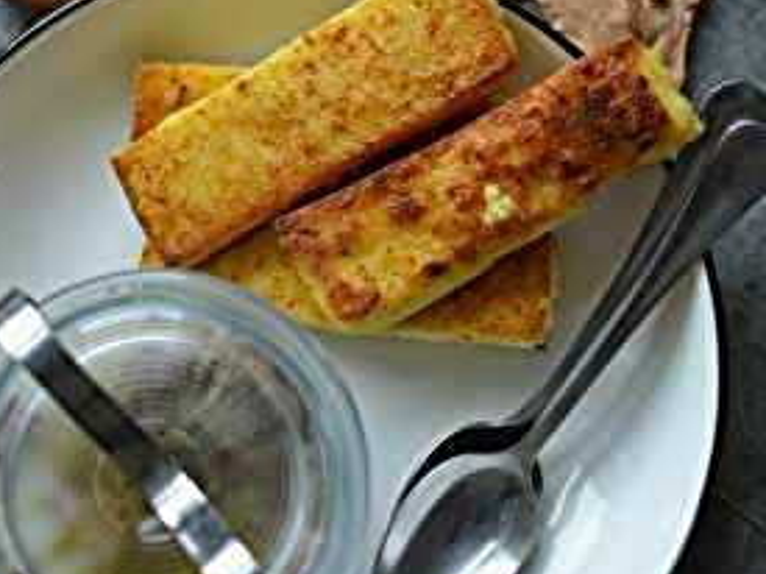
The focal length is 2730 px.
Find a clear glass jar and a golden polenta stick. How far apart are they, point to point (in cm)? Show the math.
Clear glass jar: pixel (104, 530), depth ≈ 59.6 cm
Golden polenta stick: pixel (483, 188), depth ≈ 60.0 cm
Gap across the image ≈ 11.2 cm
Depth gap = 60.0 − 59.6 = 0.4 cm
Total distance = √(gap across the image² + depth gap²) = √(11.2² + 0.4²) = 11.2 cm
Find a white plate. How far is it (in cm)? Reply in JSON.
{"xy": [402, 388], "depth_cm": 61.8}
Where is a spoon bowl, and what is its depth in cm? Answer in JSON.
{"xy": [455, 547], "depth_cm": 61.2}
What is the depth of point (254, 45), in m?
0.627
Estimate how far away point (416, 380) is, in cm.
61.9
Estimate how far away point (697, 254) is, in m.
0.599
